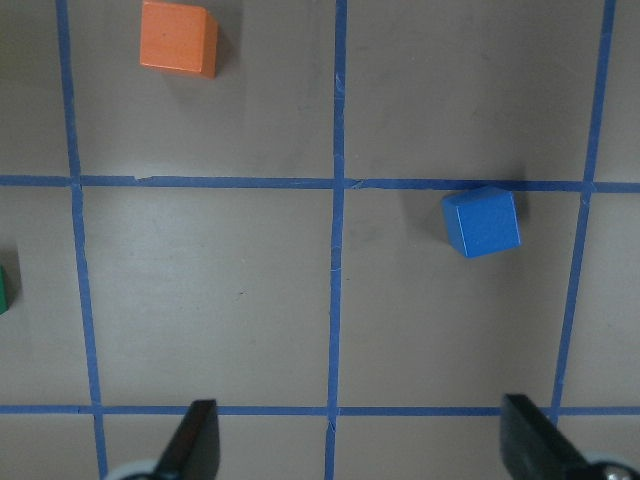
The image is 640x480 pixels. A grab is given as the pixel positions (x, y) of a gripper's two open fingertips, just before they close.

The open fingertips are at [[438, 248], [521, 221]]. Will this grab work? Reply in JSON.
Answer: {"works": true}

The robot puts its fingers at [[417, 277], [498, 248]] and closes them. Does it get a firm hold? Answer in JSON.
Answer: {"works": false, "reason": "finger_hits_object"}

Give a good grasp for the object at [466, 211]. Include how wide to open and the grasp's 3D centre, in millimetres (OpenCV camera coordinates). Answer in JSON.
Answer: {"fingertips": [[431, 231], [522, 208]], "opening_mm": 85, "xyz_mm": [139, -16, 426]}

